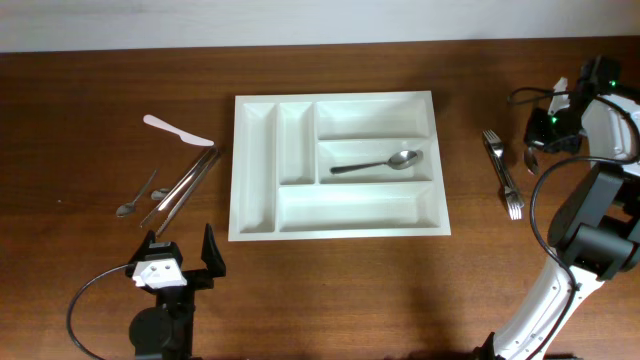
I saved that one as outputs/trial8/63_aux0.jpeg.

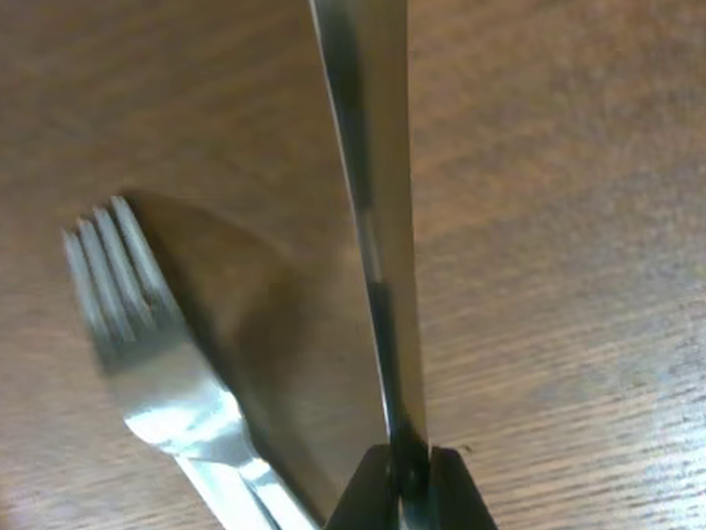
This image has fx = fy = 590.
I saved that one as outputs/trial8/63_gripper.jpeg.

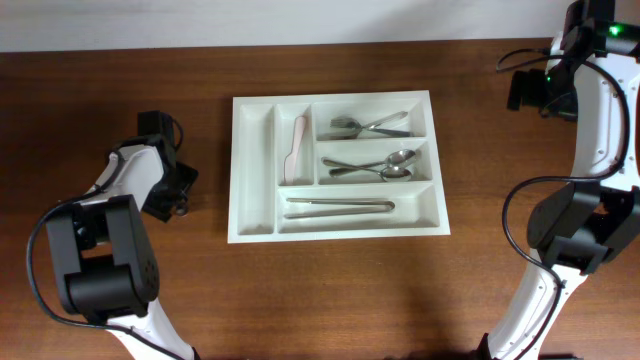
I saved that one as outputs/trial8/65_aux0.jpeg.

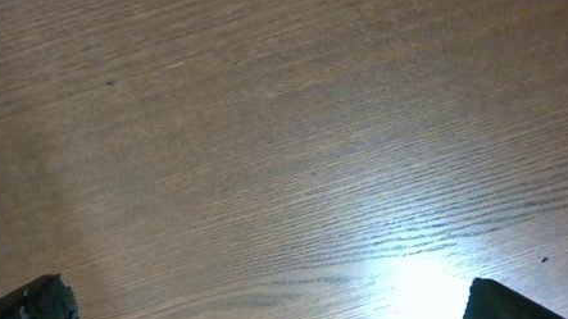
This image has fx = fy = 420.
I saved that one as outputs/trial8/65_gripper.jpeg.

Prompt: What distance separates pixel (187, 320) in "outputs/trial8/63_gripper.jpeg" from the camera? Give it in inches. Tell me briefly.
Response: Pixel (187, 320) in "outputs/trial8/63_gripper.jpeg" has a depth from the camera of 6.0 inches.

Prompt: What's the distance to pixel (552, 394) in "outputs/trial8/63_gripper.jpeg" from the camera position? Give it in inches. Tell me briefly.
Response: Seen from the camera, pixel (552, 394) in "outputs/trial8/63_gripper.jpeg" lies at a depth of 5.3 inches.

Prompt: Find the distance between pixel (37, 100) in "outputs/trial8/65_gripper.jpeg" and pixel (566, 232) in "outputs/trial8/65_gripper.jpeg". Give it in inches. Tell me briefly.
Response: The distance from pixel (37, 100) in "outputs/trial8/65_gripper.jpeg" to pixel (566, 232) in "outputs/trial8/65_gripper.jpeg" is 14.0 inches.

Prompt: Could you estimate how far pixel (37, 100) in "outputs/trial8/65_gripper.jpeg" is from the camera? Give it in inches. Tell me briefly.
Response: Seen from the camera, pixel (37, 100) in "outputs/trial8/65_gripper.jpeg" lies at a depth of 9.2 inches.

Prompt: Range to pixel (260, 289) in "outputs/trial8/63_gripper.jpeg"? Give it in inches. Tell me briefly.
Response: From the lens, pixel (260, 289) in "outputs/trial8/63_gripper.jpeg" is about 5.7 inches away.

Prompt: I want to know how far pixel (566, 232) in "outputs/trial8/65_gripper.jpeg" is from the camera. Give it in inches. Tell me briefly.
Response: The distance between the lens and pixel (566, 232) in "outputs/trial8/65_gripper.jpeg" is 11.7 inches.

